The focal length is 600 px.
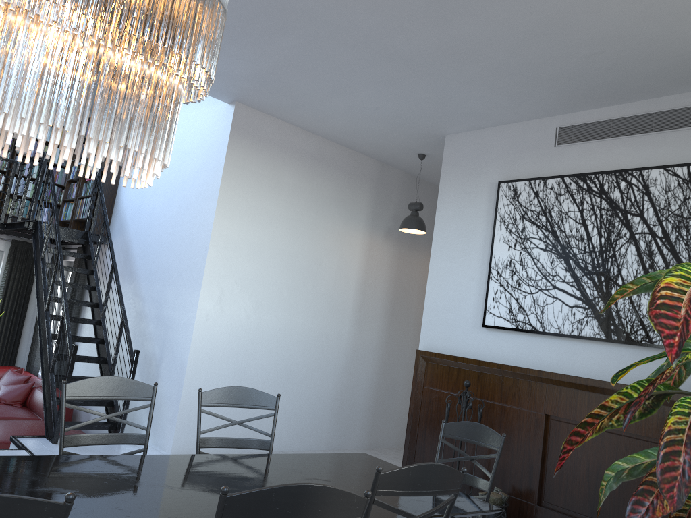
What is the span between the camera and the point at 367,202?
6938 millimetres

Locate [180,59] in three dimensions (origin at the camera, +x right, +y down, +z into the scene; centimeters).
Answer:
(-53, -56, 190)

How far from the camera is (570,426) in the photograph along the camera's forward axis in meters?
4.37

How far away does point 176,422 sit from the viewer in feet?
17.4

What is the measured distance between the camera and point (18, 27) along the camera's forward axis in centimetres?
167

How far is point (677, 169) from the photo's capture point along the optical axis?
415 centimetres

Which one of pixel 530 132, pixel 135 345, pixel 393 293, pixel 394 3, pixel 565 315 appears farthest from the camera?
pixel 393 293

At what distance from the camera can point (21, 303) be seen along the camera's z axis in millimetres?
8561

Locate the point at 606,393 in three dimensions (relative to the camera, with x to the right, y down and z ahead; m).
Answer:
(1.82, 1.11, 4.17)

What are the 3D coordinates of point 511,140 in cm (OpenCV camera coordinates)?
(147, -83, 527)

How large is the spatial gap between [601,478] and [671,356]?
240 cm

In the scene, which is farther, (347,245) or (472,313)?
(347,245)

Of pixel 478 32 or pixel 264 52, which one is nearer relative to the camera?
pixel 478 32

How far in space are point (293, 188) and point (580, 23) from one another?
338 centimetres

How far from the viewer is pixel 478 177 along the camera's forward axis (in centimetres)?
546

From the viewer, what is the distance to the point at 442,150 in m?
6.34

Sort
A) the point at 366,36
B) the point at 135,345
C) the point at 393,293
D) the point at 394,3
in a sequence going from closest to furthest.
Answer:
1. the point at 394,3
2. the point at 366,36
3. the point at 135,345
4. the point at 393,293

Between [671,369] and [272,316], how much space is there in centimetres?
406

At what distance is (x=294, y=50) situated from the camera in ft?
14.8

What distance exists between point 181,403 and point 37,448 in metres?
1.17

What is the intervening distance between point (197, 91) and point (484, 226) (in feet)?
11.8

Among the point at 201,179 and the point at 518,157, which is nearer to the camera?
the point at 518,157

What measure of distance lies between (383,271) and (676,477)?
4888mm
